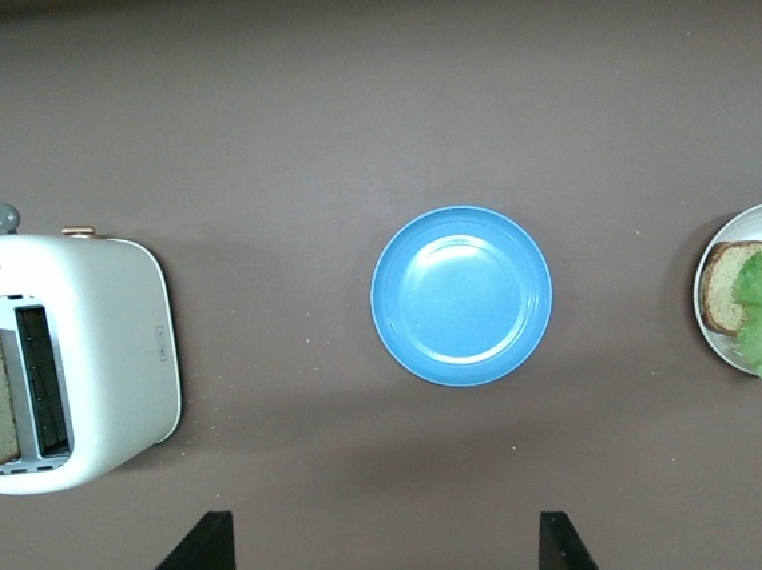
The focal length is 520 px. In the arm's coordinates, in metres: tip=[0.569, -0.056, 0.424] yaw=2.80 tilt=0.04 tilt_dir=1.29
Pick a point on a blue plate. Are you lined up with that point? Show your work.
Blue plate: at (460, 297)
Spot straight below the gripper: (411, 334)
Offset right in the image ≈ 0.055 m
Offset up in the image ≈ 0.041 m
Image right, in the arm's axes = (cos(yaw), sin(yaw)) = (cos(2.80), sin(2.80)) = (-0.942, 0.335)
Image up, in the arm's axes = (-sin(yaw), cos(yaw)) = (-0.335, -0.942)
Move = offset right × image right + offset up × image up = 0.055 × (-0.942, 0.335) + 0.041 × (-0.335, -0.942) = (-0.066, -0.020) m
Target = tip + move = (0.569, -0.056) + (-0.066, -0.020) = (0.503, -0.076) m
Distance to move = √((-0.066)² + (-0.020)²) = 0.069 m
Lined up (within 0.02 m)? 0.069 ≥ 0.02, so no
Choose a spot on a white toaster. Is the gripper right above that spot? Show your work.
White toaster: at (79, 306)
Spot straight below the gripper: (411, 334)
Offset right in the image ≈ -0.274 m
Offset up in the image ≈ 0.051 m
Image right, in the arm's axes = (cos(yaw), sin(yaw)) = (cos(2.80), sin(2.80)) = (-0.942, 0.335)
Image up, in the arm's axes = (-sin(yaw), cos(yaw)) = (-0.335, -0.942)
Move = offset right × image right + offset up × image up = -0.274 × (-0.942, 0.335) + 0.051 × (-0.335, -0.942) = (0.241, -0.140) m
Target = tip + move = (0.569, -0.056) + (0.241, -0.140) = (0.810, -0.196) m
Distance to move = √(0.241² + (-0.140)²) = 0.279 m
Lined up (within 0.02 m)? 0.279 ≥ 0.02, so no
